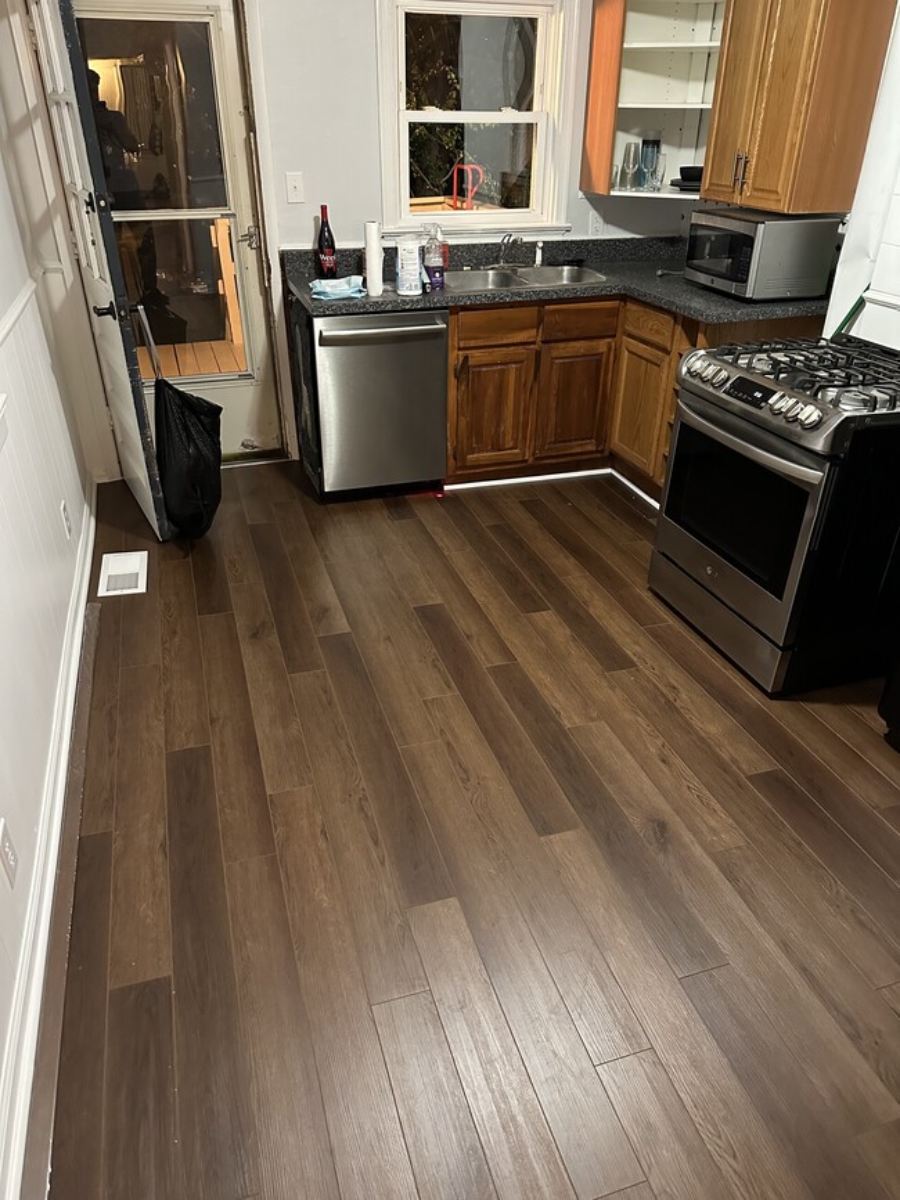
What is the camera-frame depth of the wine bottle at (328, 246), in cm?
369.1
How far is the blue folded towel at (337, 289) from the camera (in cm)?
354.7
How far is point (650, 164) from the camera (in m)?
3.887
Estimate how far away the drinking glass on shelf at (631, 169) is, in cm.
390.6
